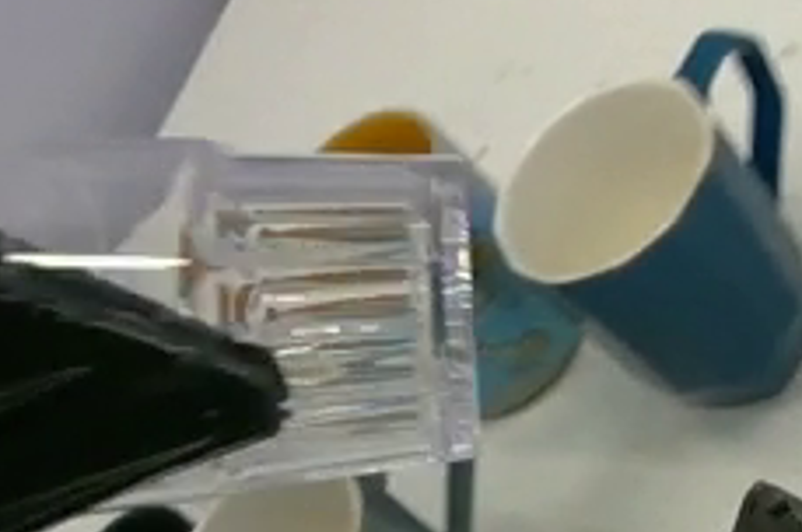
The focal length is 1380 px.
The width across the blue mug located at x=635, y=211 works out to 3.6 inches.
